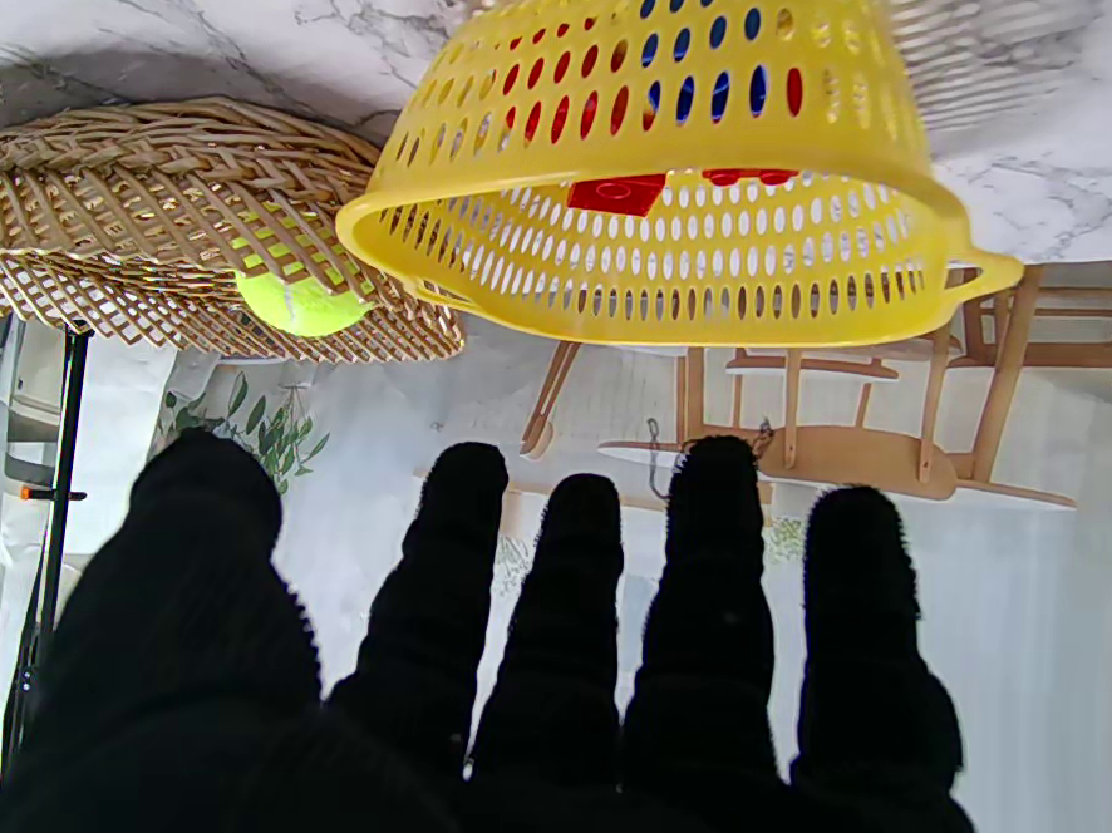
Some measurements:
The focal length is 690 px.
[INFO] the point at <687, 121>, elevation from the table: 6.0 cm
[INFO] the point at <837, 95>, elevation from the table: 5.2 cm
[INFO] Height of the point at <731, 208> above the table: 2.0 cm
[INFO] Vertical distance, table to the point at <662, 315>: 5.8 cm
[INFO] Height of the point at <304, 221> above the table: 4.8 cm
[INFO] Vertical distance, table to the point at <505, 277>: 5.4 cm
